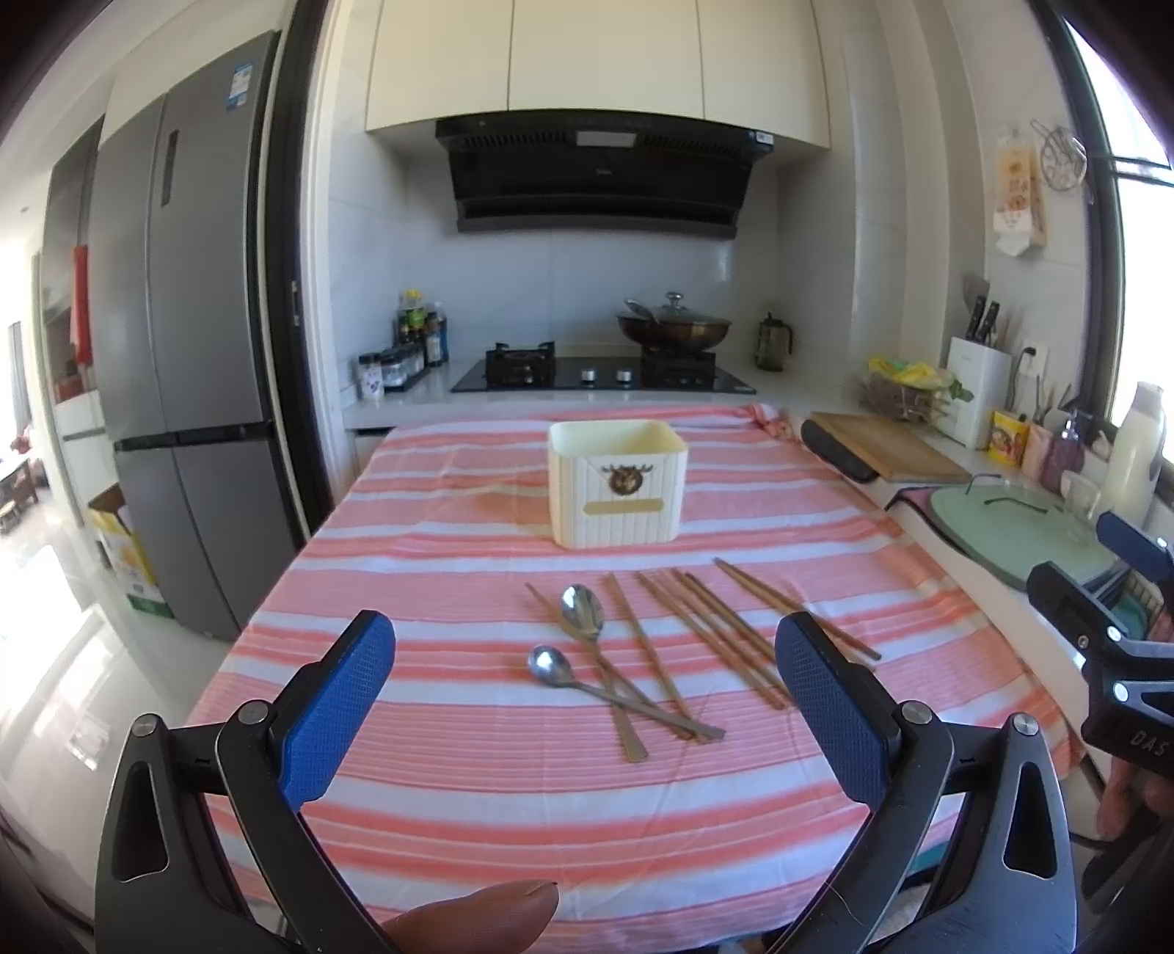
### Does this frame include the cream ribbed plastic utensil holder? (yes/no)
Yes.

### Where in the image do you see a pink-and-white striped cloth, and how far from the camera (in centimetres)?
column 734, row 529, 59.6 centimeters

